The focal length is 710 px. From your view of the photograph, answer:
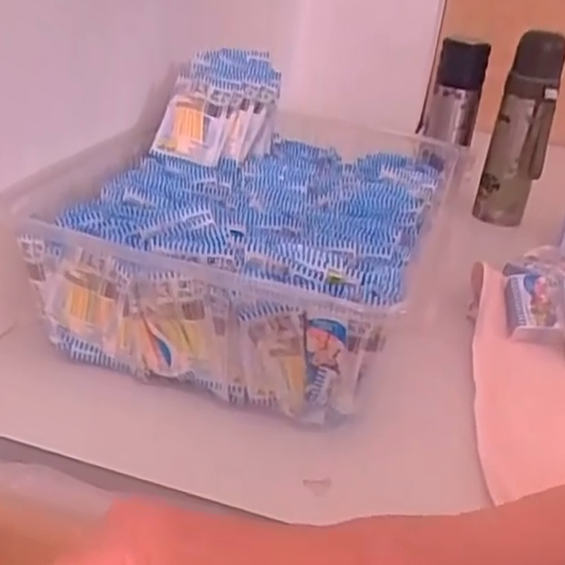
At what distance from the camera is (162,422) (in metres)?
0.536

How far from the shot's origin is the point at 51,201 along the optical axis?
601mm

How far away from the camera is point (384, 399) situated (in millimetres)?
526

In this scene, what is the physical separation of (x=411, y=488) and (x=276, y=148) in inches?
17.16

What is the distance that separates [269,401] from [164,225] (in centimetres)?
17.1

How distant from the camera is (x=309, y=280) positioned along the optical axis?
0.500m

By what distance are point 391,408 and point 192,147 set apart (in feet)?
1.208

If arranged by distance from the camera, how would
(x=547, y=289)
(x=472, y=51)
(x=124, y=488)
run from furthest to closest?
(x=472, y=51)
(x=547, y=289)
(x=124, y=488)

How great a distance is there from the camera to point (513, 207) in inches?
37.24

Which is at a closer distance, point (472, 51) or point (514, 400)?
point (514, 400)

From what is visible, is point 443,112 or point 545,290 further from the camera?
point 443,112

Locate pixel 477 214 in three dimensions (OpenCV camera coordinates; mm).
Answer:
(274, -96, 996)

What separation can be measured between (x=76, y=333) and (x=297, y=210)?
0.772ft

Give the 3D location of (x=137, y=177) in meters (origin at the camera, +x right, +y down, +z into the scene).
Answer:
(-0.141, -0.102, 0.691)

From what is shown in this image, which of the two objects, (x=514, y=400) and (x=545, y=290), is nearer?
(x=514, y=400)

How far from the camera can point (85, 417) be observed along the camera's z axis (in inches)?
21.27

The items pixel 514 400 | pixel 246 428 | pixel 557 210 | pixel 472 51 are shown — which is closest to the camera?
pixel 246 428

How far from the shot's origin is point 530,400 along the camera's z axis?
23.96 inches

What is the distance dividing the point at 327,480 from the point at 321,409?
0.057m

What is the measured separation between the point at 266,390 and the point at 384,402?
0.089 metres

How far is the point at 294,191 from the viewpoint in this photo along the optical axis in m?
0.721

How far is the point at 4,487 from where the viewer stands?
439mm

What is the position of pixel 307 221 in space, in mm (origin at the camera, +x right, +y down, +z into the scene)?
(22, -55, 645)
